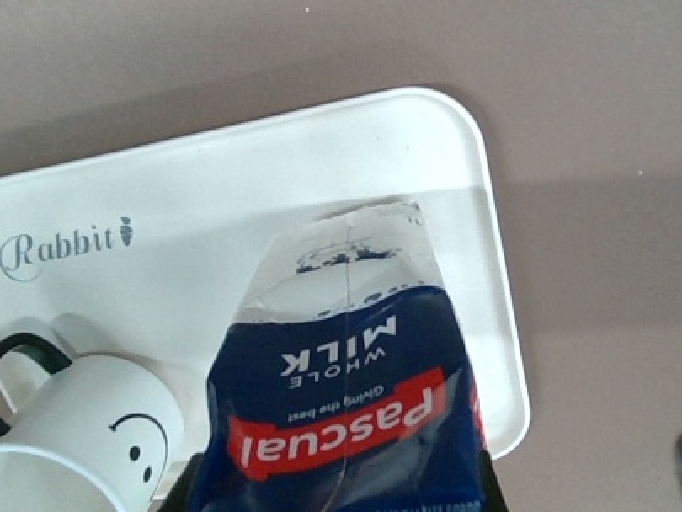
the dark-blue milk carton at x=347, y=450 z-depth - 0.12 metres
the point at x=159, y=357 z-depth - 0.38 metres
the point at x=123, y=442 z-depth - 0.34 metres
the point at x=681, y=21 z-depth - 0.27 metres
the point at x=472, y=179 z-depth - 0.31 metres
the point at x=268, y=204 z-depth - 0.33 metres
